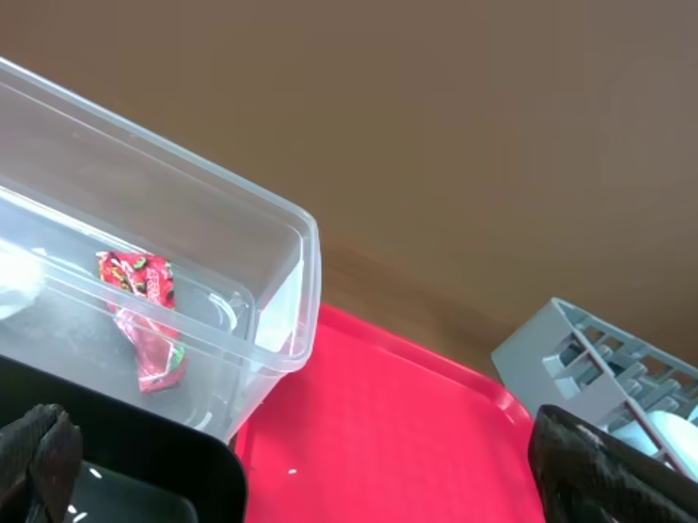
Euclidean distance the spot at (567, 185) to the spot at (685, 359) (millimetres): 409
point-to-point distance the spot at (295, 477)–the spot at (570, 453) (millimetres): 244
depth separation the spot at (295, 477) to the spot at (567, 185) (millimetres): 347
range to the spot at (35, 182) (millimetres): 351
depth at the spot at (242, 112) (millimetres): 556
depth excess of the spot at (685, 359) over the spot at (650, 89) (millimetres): 229
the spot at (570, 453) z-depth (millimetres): 84
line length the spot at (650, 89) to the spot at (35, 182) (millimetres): 661
